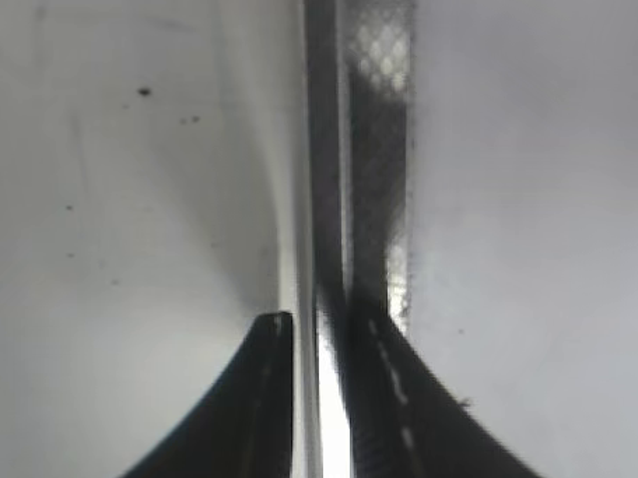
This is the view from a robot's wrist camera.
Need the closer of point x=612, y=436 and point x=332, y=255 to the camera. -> The nearer one is point x=332, y=255.
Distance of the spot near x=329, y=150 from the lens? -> I'd say 0.112 metres.
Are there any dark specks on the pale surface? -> Yes, several small dark specks are scattered on it.
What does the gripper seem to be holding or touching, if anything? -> A long dark strip, apparently
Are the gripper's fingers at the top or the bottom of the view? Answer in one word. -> Bottom
